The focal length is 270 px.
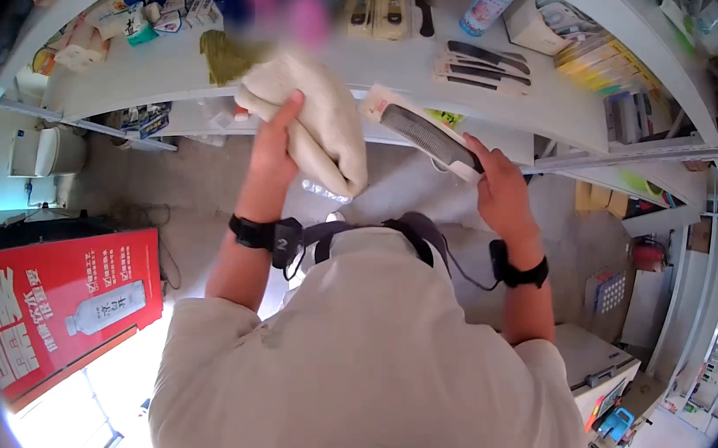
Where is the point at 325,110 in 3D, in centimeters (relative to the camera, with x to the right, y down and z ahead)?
(-4.0, -13.2, 29.1)

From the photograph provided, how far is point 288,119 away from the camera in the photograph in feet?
1.020

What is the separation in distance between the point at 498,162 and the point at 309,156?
0.266 metres

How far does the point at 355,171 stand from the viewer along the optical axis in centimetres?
32.7

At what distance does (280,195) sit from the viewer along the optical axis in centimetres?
35.8

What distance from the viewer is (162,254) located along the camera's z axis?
133.6 centimetres

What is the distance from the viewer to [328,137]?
311 mm

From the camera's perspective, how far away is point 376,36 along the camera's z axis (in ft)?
1.503

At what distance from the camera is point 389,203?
138.9cm

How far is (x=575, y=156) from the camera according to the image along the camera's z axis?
0.688 m

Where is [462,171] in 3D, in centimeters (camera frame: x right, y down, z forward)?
(15.3, -7.8, 37.1)

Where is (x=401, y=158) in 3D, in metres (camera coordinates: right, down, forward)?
(0.209, -0.325, 1.297)

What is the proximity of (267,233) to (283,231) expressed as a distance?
0.87 inches

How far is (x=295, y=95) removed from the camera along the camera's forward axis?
29.5 centimetres
